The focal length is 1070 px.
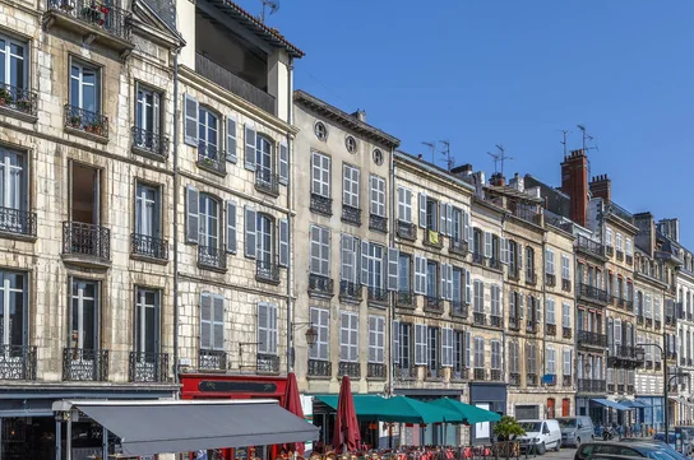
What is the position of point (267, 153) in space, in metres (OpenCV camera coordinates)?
(-2.43, -2.34, 32.72)

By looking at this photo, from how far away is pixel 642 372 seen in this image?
231 feet

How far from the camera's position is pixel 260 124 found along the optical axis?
32212mm

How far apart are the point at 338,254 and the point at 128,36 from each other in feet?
42.0

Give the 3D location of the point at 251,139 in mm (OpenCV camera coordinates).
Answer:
(-2806, -2674, 31652)

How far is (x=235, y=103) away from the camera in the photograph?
30782 mm

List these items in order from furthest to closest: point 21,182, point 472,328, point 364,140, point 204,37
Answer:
1. point 472,328
2. point 364,140
3. point 204,37
4. point 21,182

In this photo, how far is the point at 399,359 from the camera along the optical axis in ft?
131

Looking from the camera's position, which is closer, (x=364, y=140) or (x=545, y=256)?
(x=364, y=140)

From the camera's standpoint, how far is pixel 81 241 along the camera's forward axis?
959 inches

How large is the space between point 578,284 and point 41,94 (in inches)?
1602

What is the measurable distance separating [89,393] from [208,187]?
7.26 meters

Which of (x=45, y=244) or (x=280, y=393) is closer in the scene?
(x=45, y=244)

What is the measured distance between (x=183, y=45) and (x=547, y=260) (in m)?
30.8

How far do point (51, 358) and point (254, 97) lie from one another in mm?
12022

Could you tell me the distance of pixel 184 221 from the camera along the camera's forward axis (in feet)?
91.5

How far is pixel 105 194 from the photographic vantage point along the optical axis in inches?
982

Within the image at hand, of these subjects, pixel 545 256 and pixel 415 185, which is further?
pixel 545 256

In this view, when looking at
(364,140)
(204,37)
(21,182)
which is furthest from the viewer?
(364,140)

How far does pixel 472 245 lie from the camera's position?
46.4 m

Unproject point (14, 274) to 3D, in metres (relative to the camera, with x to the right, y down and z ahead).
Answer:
(-7.05, 0.95, 22.73)

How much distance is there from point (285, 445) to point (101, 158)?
424 inches

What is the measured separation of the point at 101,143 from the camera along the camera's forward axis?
2498cm
